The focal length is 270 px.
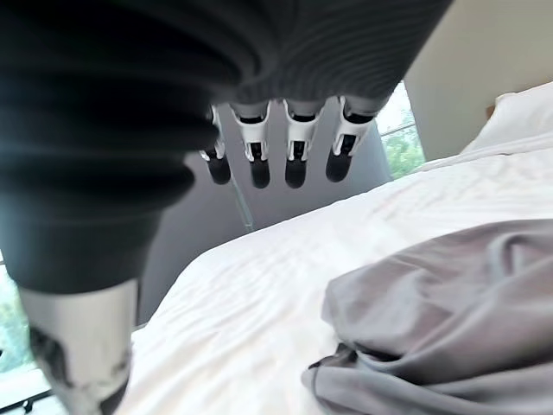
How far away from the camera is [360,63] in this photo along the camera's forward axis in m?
0.076

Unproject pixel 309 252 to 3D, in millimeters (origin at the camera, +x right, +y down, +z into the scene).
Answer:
(103, 72, 606)

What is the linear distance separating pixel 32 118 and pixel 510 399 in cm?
21.0

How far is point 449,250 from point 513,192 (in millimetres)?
384

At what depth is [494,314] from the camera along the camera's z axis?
0.163 metres

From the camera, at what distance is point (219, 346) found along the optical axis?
350 millimetres

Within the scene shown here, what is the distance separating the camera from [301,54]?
0.070 metres

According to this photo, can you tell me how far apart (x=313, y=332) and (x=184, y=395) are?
0.149 meters

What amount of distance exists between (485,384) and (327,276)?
0.309 metres

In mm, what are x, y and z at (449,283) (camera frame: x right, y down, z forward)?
(157, 53, 231)

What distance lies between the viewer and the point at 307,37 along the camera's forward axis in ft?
0.215

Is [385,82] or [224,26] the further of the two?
[385,82]

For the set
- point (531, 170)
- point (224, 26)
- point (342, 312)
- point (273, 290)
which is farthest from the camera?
point (531, 170)

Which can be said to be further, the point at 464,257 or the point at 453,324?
the point at 464,257

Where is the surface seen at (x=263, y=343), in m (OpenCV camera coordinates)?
(0.001, 0.144, 0.320)

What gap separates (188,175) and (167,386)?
322 mm

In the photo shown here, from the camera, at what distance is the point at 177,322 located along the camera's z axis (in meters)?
0.474

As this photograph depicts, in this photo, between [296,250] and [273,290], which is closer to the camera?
[273,290]

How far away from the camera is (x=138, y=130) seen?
0.171ft

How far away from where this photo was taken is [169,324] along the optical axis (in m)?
0.478

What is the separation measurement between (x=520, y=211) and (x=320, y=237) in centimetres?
37.7

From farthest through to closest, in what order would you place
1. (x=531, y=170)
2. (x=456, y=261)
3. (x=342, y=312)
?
(x=531, y=170)
(x=456, y=261)
(x=342, y=312)

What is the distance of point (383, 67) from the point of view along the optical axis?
78 millimetres
